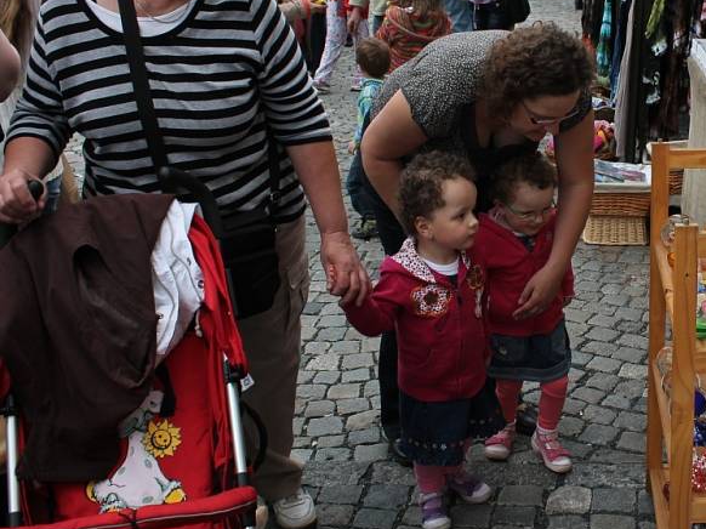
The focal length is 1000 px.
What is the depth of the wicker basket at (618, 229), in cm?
571.9
